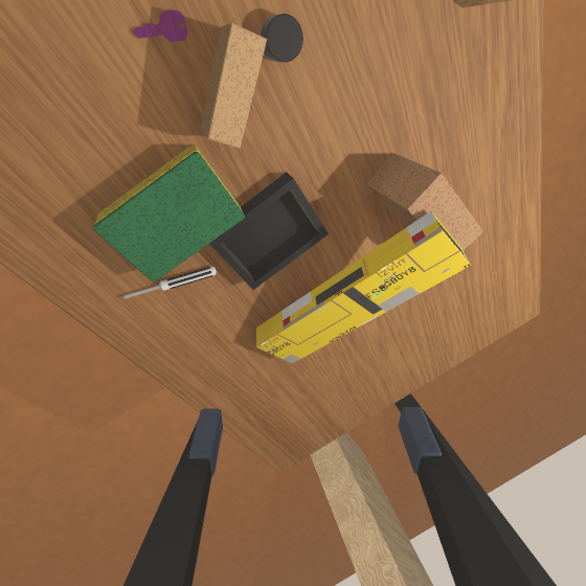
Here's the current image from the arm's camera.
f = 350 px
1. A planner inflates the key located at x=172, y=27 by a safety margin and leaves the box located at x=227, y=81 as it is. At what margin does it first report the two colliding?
0.9 inches
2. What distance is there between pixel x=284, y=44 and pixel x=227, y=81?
2.7 inches
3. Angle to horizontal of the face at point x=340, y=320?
20°
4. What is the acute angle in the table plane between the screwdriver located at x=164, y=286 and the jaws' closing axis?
10°
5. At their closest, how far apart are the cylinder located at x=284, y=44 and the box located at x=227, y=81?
0.3 inches
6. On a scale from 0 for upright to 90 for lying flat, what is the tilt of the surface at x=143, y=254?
90°
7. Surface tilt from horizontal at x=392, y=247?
90°
